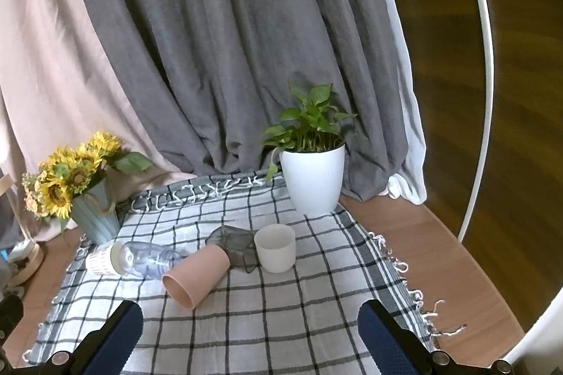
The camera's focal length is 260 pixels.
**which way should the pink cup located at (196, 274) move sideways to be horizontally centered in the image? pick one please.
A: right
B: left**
A

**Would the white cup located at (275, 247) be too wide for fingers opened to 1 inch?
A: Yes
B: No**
A

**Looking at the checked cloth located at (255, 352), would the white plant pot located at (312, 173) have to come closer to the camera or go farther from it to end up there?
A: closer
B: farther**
A

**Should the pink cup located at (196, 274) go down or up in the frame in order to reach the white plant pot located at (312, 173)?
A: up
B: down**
A

